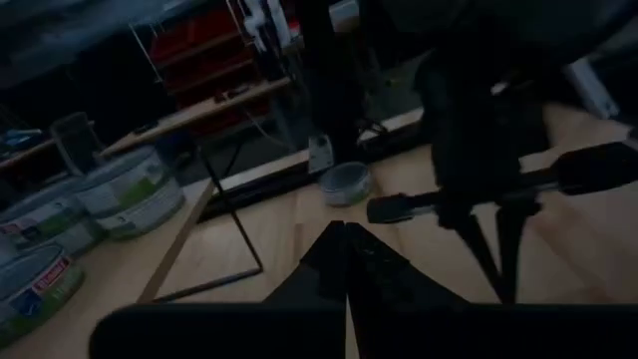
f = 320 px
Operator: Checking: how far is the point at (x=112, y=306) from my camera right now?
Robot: About 8.9 in
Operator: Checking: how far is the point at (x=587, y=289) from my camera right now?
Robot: About 10.4 in
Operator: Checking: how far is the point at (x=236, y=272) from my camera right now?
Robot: About 17.9 in
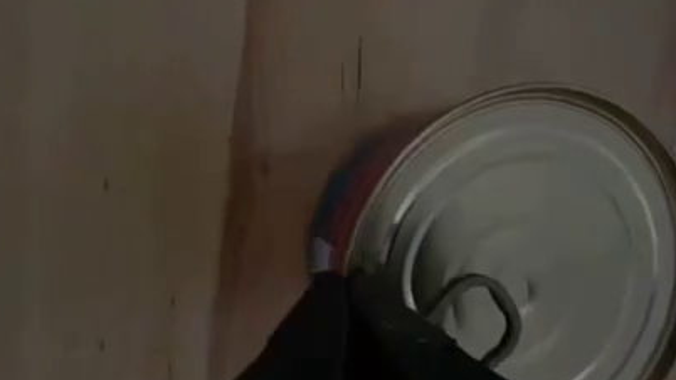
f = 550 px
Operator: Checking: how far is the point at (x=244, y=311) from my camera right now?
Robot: About 5.6 in
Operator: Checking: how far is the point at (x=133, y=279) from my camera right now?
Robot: About 5.3 in
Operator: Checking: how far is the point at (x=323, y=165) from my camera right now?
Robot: About 5.7 in
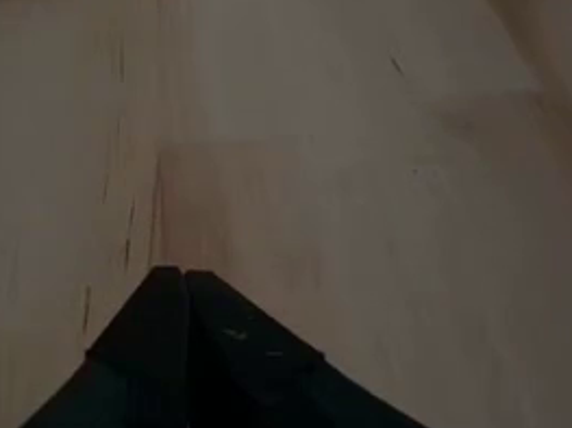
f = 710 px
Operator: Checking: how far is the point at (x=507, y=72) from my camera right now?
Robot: About 10.7 in
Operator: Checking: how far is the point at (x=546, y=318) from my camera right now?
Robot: About 7.8 in
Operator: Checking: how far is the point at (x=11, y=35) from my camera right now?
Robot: About 10.7 in
